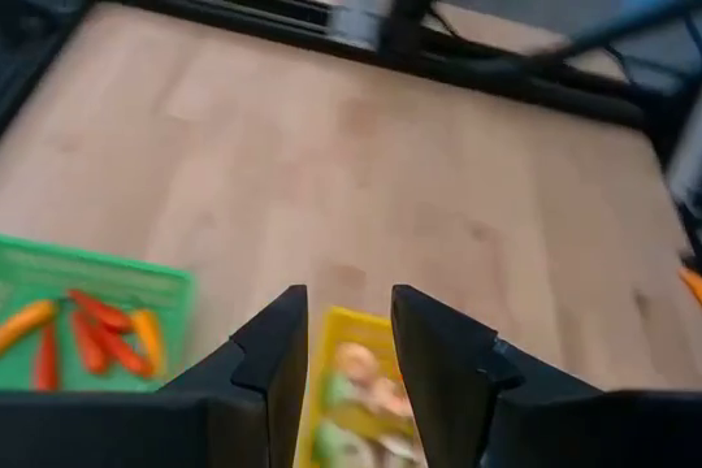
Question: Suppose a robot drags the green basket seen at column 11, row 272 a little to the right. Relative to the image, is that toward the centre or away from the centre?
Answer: toward the centre

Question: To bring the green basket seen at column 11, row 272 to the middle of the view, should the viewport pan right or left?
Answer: left

